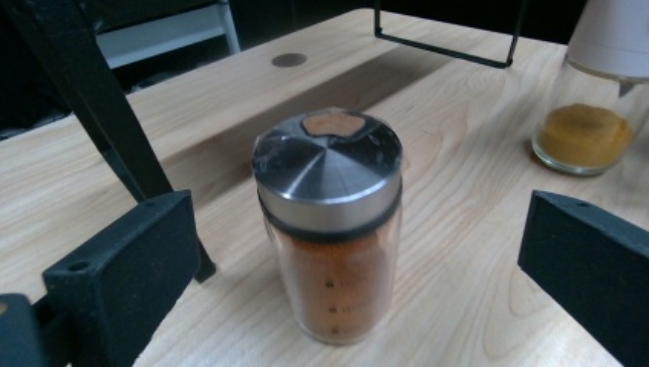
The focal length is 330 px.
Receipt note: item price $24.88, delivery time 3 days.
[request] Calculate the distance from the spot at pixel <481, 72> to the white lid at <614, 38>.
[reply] 0.197 metres
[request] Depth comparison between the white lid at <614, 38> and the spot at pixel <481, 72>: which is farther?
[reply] the spot at pixel <481, 72>
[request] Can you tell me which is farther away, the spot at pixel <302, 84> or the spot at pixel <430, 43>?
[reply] the spot at pixel <430, 43>
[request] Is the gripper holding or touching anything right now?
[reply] No, its jaws are open and it isn't holding anything.
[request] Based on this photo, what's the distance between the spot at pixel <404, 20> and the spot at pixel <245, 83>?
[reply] 0.302 metres
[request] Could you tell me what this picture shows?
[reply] A clear jar of reddish-brown powder with a metallic lid stands on a light wood-grain surface between two dark gripper jaws, with another jar of yellowish powder off to the right.
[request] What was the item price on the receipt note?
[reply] $24.88
